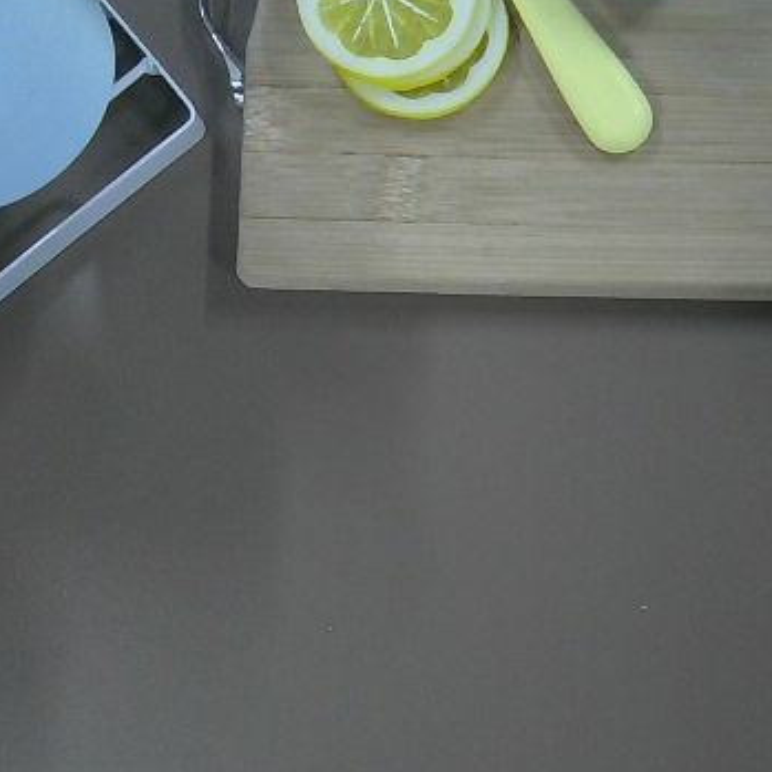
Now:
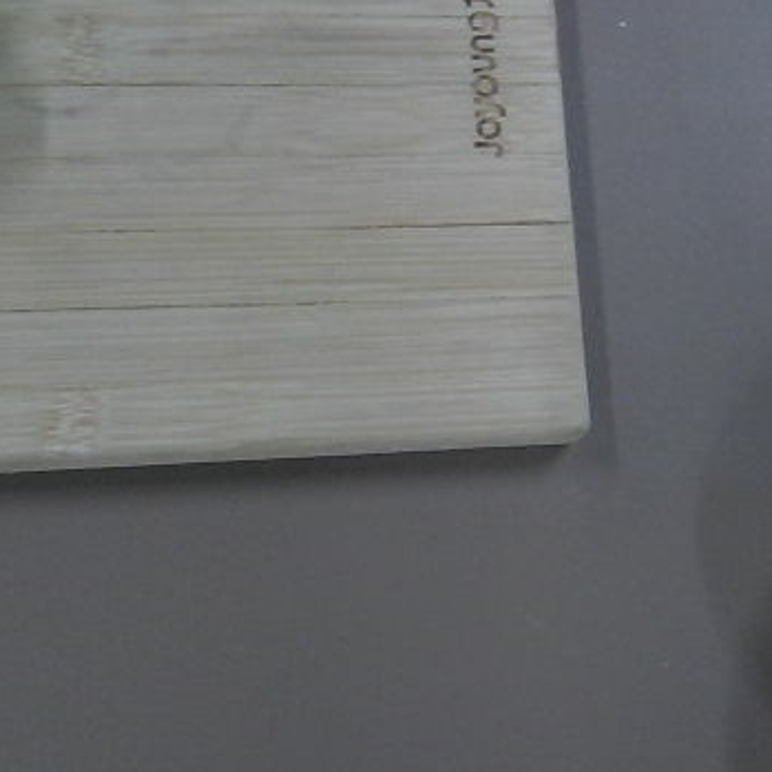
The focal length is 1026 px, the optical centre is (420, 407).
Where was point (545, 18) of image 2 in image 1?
out of view
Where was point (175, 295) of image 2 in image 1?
out of view
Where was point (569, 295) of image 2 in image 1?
out of view
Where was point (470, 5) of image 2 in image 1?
out of view
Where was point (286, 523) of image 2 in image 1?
out of view
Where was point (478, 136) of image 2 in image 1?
out of view
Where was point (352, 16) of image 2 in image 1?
out of view
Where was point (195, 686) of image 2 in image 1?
out of view
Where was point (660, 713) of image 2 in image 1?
out of view
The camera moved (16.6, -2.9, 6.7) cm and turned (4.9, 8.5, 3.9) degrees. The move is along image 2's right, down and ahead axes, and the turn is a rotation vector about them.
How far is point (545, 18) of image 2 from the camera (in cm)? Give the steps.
Same point in image 1: out of view, so can't triangulate
Depth ~ 31.9 cm
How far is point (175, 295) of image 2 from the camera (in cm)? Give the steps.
Same point in image 1: out of view, so can't triangulate
Depth ~ 28.8 cm
